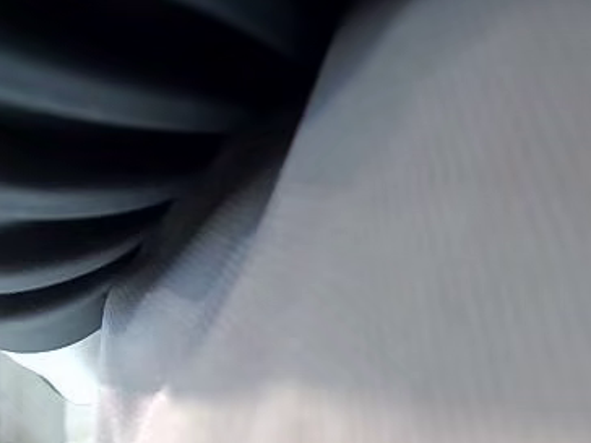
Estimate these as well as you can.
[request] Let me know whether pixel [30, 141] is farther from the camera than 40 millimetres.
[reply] Yes
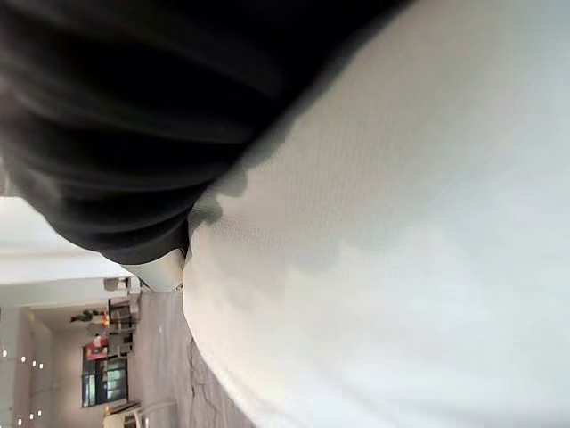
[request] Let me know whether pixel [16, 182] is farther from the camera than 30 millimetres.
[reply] Yes
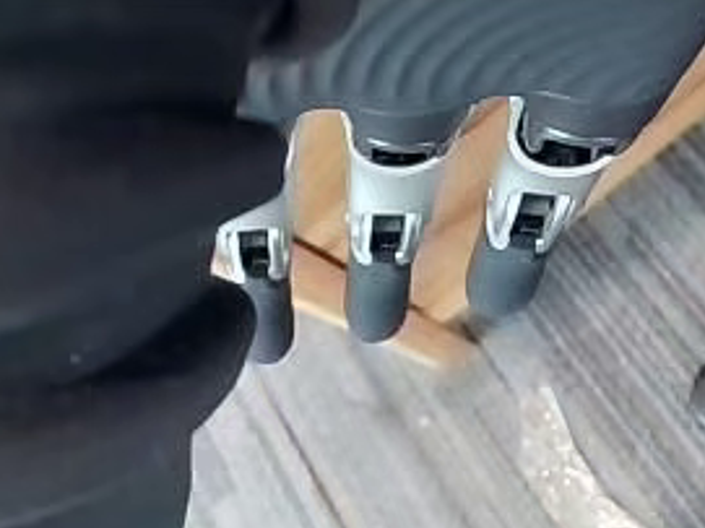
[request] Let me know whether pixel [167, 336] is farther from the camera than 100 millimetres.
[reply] No
